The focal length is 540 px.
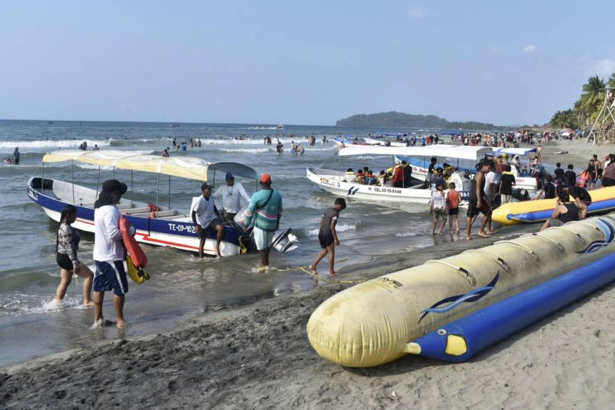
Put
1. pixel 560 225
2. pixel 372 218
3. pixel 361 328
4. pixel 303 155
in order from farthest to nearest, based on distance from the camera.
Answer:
pixel 303 155
pixel 372 218
pixel 560 225
pixel 361 328

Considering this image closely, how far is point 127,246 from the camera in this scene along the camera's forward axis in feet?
21.6

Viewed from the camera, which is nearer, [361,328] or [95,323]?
[361,328]

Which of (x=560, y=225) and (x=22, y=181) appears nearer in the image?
(x=560, y=225)

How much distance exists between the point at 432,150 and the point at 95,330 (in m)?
15.7

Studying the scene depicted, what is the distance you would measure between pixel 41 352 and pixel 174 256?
534cm

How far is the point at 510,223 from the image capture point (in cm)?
1427

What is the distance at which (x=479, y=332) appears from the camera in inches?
203

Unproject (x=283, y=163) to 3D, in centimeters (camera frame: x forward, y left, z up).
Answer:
(4342, 191, 335)

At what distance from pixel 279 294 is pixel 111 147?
57.3 m

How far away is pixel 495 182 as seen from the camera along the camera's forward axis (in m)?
14.2

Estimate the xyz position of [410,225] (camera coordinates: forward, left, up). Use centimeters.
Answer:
(1645, -315, -61)

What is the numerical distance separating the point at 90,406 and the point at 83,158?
10.8m

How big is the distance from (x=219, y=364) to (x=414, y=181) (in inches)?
694

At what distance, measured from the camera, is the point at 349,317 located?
4.82 m

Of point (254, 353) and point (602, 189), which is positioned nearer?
point (254, 353)

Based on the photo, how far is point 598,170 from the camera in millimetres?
19867

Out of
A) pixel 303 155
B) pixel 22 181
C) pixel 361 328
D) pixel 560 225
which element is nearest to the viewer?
pixel 361 328

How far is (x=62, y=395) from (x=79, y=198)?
1295 centimetres

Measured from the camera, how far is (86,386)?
17.5 ft

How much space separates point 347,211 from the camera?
19058 millimetres

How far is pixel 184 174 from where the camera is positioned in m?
12.6

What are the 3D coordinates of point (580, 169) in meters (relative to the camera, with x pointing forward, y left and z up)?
(32.67, -16.72, 2.20)
